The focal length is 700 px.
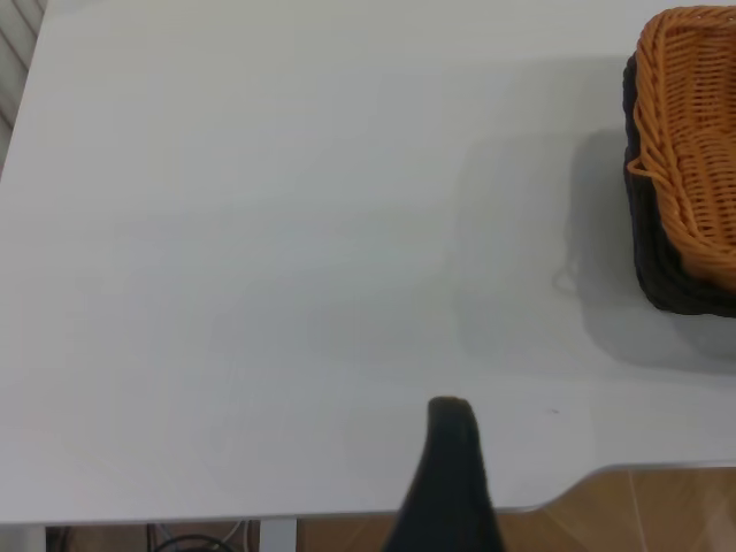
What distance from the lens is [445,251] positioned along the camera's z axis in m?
0.54

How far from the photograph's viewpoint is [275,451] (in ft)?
1.54

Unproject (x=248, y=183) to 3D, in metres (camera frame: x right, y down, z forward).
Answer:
(-0.102, -0.081, 0.566)

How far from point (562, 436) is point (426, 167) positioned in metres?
0.23

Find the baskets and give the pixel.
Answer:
[683,173]

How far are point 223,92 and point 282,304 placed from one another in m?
0.21

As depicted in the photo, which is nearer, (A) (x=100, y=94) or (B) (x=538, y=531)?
(A) (x=100, y=94)

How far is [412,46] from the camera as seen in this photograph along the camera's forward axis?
62.6 centimetres

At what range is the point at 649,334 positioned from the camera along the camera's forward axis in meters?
0.50

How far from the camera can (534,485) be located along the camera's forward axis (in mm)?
457

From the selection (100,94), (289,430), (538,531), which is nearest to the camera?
(289,430)

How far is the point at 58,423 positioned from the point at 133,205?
6.95 inches

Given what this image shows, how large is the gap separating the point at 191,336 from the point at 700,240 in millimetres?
337

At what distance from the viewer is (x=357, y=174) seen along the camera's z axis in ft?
1.86

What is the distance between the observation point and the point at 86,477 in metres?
0.47

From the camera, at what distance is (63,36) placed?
64.0 cm

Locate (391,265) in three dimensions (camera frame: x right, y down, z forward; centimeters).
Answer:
(1.2, -1.5, 53.1)

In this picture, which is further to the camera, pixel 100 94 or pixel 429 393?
pixel 100 94
